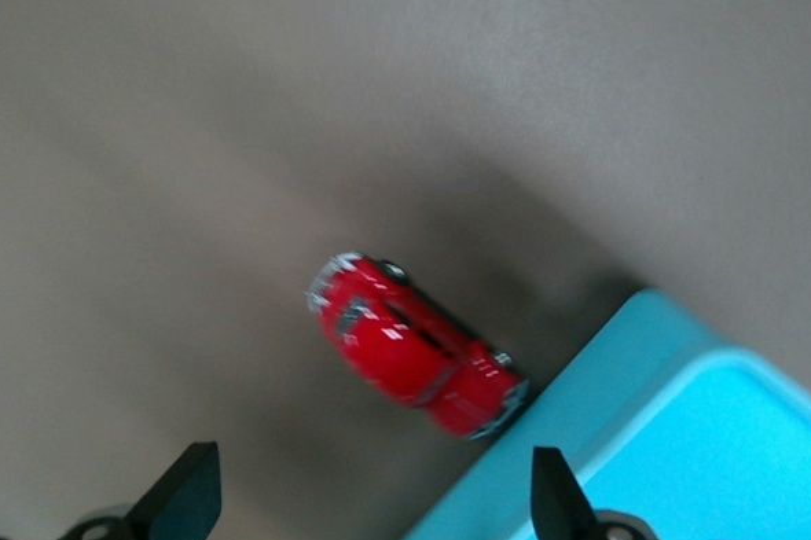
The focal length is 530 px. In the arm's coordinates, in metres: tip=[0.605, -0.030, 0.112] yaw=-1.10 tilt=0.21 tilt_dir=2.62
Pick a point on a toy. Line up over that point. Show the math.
Toy: at (415, 342)
Going straight down, the gripper lands at: (420, 358)
Gap right in the image ≈ -0.002 m
Gap up in the image ≈ 0.007 m
Image right, in the arm's axes = (cos(yaw), sin(yaw)) = (cos(-1.10), sin(-1.10)) = (0.454, -0.891)
Image up, in the arm's axes = (-sin(yaw), cos(yaw)) = (0.891, 0.454)
Move = gap right × image right + gap up × image up = -0.002 × (0.454, -0.891) + 0.007 × (0.891, 0.454) = (0.005, 0.005) m
New position = tip + move = (0.605, -0.030) + (0.005, 0.005) = (0.610, -0.025) m
Distance to move = √(0.005² + 0.005²) = 0.007 m
Lined up before the move (within 0.02 m)? 0.007 < 0.02, so yes
